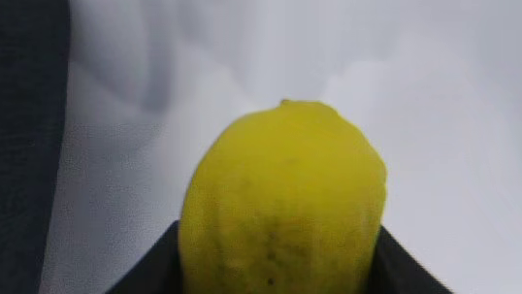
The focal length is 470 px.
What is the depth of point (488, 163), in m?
0.184
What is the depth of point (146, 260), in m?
0.098
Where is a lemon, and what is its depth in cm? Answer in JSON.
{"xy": [280, 222], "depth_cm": 8.8}
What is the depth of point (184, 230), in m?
0.099
